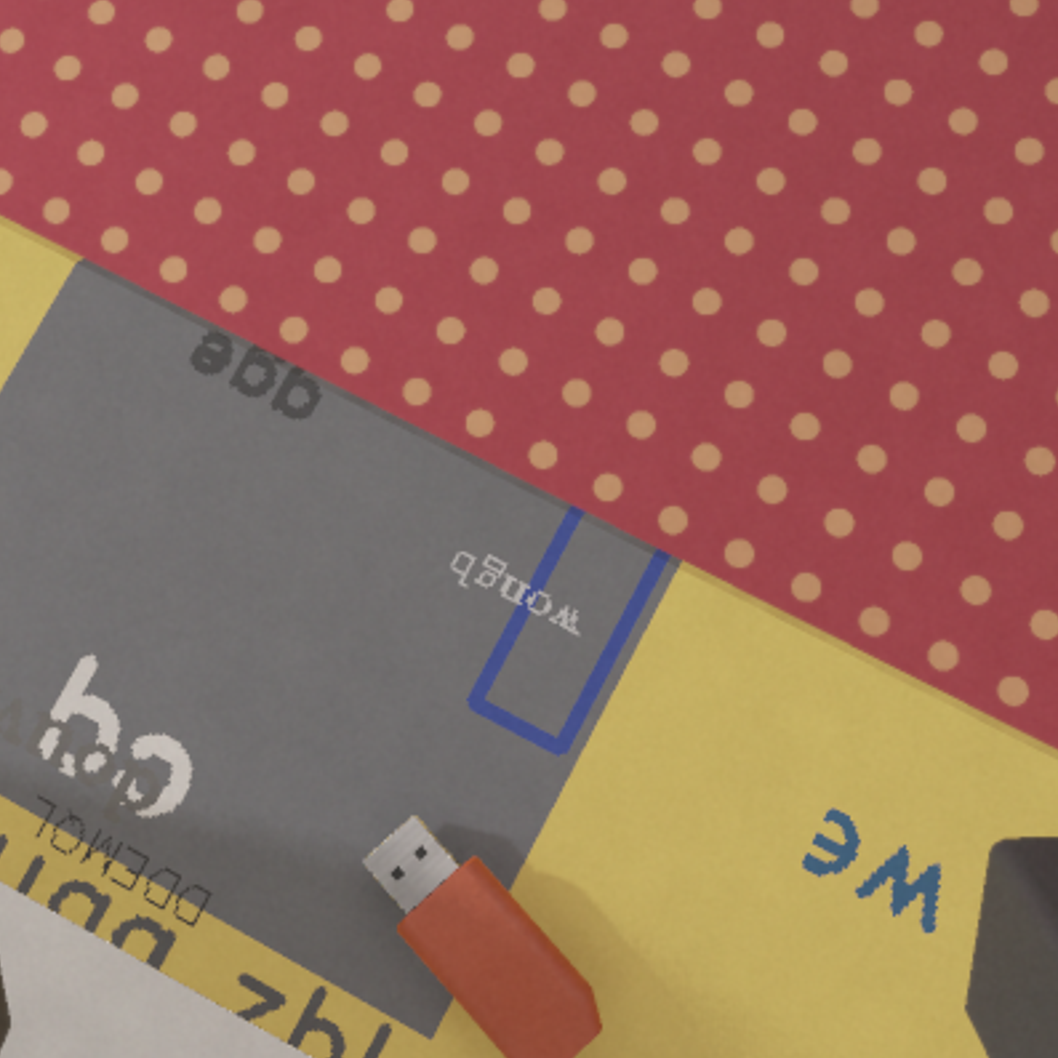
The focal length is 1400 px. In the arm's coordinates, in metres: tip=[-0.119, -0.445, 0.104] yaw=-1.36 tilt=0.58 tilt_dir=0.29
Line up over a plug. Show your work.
Plug: at (486, 952)
Going straight down, the gripper lands at: (514, 891)
Error right in the image: about -0.005 m
Error up in the image: about -0.009 m
Image right, in the arm's axes = (cos(yaw), sin(yaw)) = (cos(-1.36), sin(-1.36)) = (0.209, -0.978)
Image up, in the arm's axes = (-sin(yaw), cos(yaw)) = (0.978, 0.209)
Move = error right * image right + error up * image up = -0.005 * (0.209, -0.978) + (-0.009) * (0.978, 0.209) = (-0.010, 0.003) m
Target = tip + move = (-0.119, -0.445) + (-0.010, 0.003) = (-0.129, -0.442) m
Distance to move = sqrt((-0.010)^2 + 0.003^2) = 0.010 m
Already lined up (within 0.02 m)? 0.010 < 0.02, so yes
